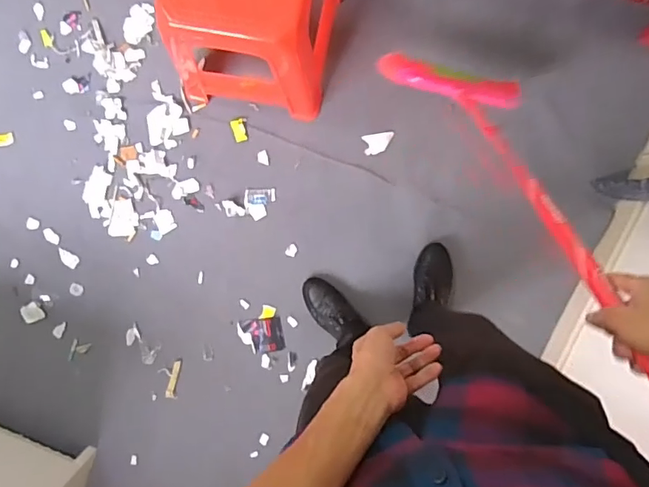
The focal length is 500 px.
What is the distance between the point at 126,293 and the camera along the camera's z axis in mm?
1391

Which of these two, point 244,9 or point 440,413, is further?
point 244,9

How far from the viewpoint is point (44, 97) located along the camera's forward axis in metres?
1.32

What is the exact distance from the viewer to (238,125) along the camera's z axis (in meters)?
1.35

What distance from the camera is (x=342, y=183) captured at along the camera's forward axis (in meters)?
1.39

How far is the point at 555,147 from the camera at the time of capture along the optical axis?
139.7 centimetres

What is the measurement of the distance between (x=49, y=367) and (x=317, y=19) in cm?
121.8

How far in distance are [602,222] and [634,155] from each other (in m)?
0.18

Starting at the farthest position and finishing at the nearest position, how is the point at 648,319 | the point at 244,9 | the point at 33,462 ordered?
the point at 33,462 > the point at 244,9 > the point at 648,319

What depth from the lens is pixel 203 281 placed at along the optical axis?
140.4cm

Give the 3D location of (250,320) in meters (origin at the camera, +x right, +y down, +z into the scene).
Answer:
(-0.218, 0.222, 1.414)

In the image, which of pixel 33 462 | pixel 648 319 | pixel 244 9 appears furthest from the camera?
pixel 33 462

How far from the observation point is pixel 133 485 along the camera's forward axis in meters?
1.43

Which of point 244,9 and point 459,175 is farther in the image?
point 459,175

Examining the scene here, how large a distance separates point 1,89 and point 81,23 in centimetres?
30.8

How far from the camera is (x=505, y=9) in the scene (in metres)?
1.32

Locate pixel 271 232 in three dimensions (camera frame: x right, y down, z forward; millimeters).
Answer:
(-155, -32, 1394)

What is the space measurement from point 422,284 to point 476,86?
1.619 feet

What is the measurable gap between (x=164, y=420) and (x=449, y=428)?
114.7 cm

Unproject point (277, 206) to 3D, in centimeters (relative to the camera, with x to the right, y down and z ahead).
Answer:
(-13.6, -10.2, 138.5)

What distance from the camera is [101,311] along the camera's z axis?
1.40 m

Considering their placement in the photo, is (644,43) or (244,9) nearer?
(244,9)

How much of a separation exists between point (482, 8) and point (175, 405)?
1.36 m
